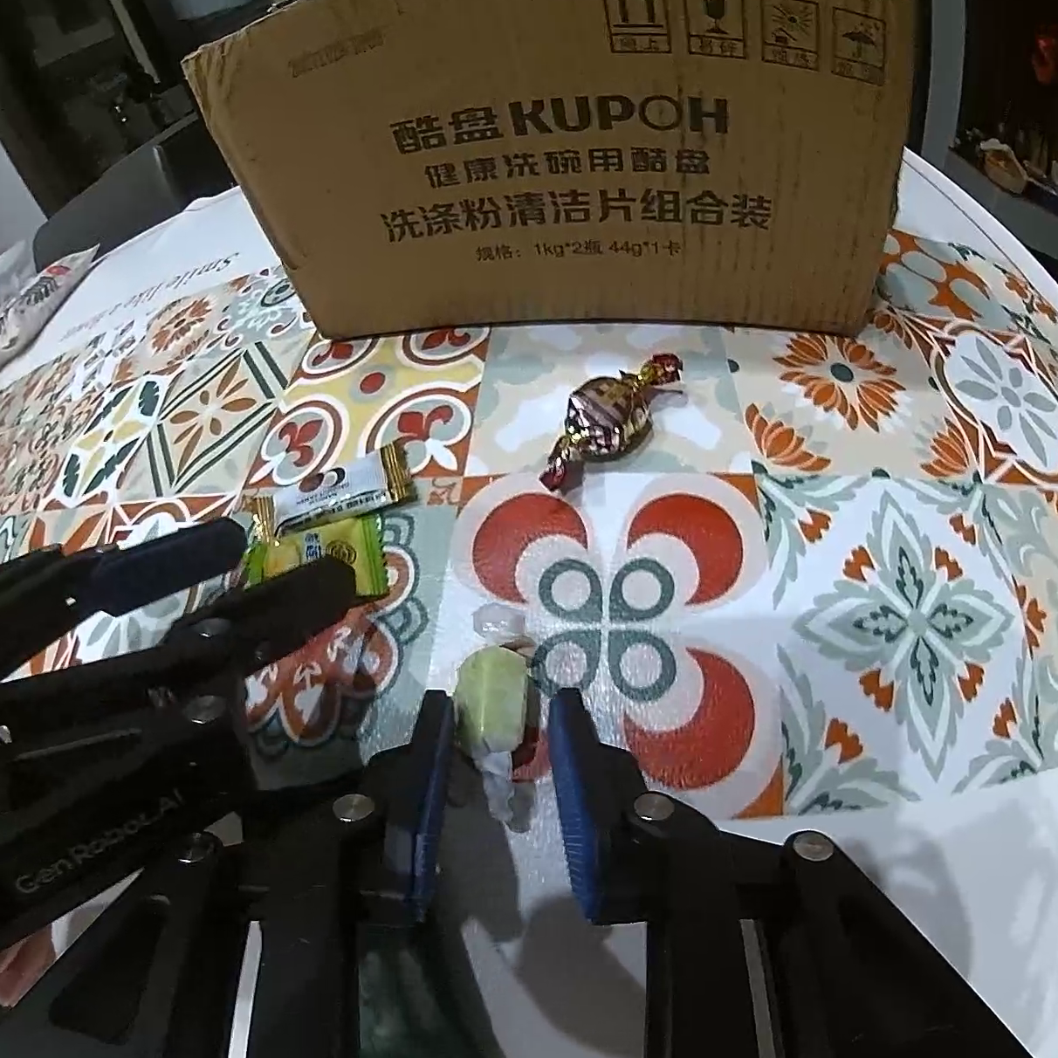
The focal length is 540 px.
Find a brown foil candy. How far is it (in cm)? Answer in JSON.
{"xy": [606, 414], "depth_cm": 15.0}
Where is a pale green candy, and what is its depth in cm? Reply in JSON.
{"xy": [490, 693], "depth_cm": 11.4}
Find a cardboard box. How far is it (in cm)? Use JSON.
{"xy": [446, 141], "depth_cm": 13.0}
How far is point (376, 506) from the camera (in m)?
0.17
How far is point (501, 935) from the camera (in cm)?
10.5
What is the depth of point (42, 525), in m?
0.23
